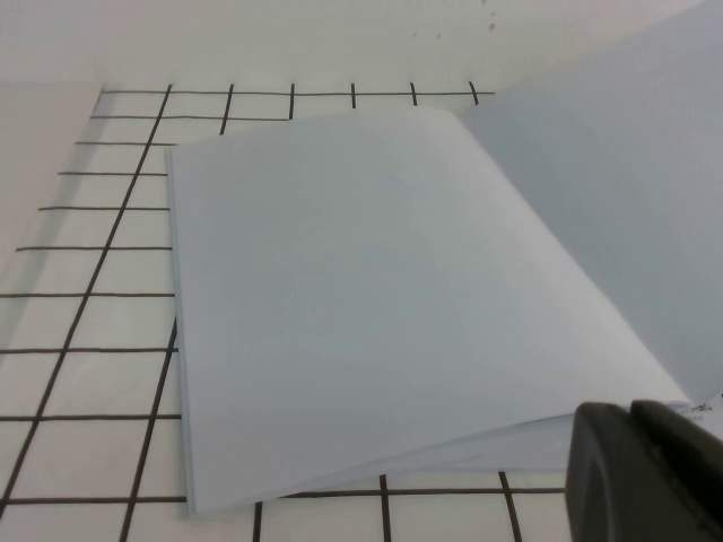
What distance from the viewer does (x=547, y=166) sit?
1.530 feet

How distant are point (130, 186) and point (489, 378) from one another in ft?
0.876

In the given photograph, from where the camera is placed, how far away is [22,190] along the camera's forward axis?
0.440 m

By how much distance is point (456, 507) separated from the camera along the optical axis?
275mm

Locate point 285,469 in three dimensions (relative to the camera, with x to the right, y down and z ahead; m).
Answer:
(-0.030, 0.079, 0.285)

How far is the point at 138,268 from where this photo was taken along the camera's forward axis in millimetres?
385

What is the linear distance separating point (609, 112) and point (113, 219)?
1.140 feet

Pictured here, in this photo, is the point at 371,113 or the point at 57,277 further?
the point at 371,113

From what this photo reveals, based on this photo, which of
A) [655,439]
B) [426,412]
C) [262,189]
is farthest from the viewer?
[262,189]

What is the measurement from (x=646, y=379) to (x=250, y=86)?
0.389 meters

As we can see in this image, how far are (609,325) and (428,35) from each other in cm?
30.2

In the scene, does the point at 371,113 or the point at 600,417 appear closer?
the point at 600,417

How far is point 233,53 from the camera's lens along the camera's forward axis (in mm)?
547

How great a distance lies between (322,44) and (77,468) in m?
0.383

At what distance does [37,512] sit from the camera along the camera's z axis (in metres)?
0.270

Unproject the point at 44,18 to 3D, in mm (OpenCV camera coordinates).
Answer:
(-236, -198, 519)

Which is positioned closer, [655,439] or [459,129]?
[655,439]

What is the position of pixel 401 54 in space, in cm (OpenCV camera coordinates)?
(3.6, -18.3, 55.6)

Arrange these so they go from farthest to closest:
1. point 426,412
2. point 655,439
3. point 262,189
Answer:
point 262,189
point 426,412
point 655,439

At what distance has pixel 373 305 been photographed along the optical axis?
36.1 centimetres

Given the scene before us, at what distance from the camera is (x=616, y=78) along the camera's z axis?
51.6 cm

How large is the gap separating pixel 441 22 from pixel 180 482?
1.342 ft

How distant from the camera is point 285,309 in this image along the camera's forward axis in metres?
0.357
